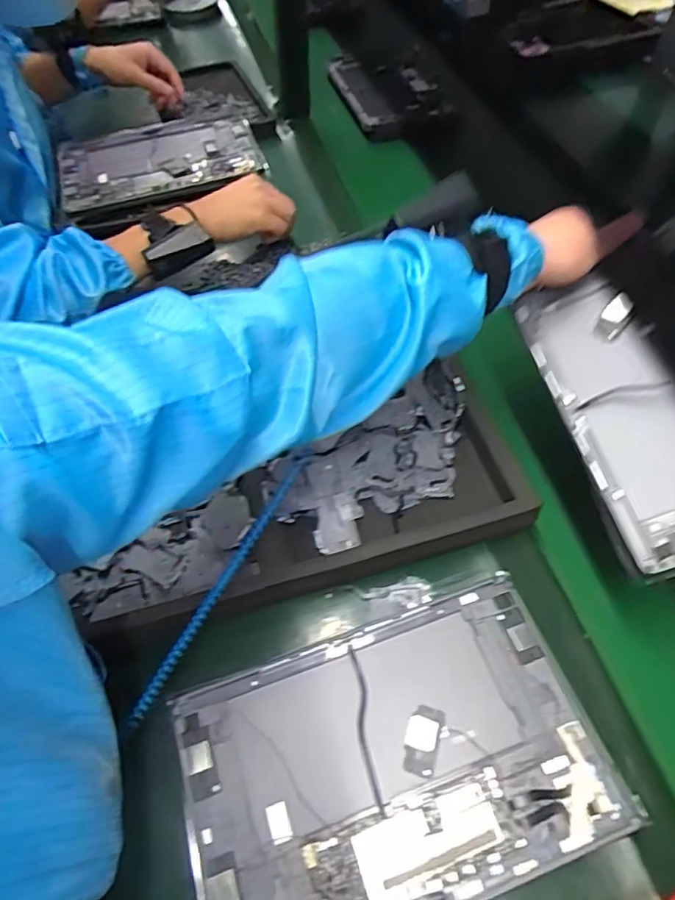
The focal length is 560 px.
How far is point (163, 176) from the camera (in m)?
0.742
